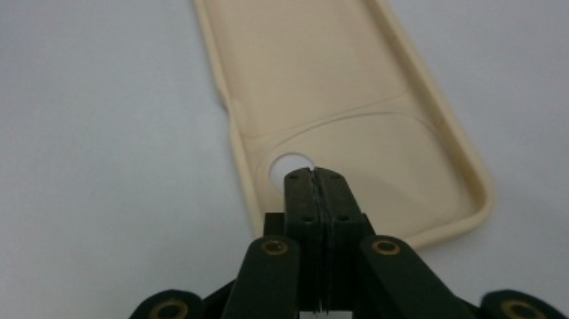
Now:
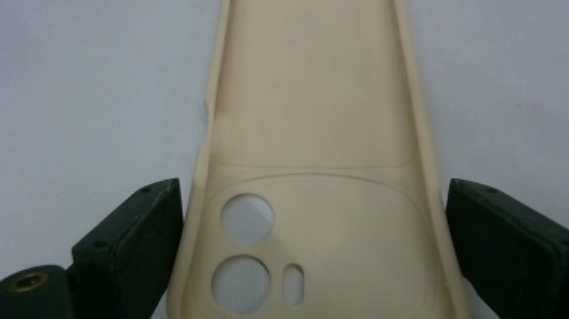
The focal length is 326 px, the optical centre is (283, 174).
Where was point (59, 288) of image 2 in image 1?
on the gripper
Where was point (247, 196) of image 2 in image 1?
moved
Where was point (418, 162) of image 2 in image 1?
moved
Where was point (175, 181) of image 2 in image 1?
on the gripper
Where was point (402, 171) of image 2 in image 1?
moved
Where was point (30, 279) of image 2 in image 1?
on the gripper
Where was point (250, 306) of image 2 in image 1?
out of view
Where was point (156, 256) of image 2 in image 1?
on the gripper
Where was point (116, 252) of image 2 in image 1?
on the gripper
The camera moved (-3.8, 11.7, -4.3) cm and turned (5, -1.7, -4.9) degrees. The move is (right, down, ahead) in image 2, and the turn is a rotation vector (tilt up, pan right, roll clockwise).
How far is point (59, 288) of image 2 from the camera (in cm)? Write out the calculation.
Match in image 1: it moves with the camera, so can't triangulate
Depth ≈ 5.5 cm
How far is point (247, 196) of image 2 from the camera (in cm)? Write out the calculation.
Match in image 1: it moved, so can't triangulate
Depth ≈ 9.9 cm
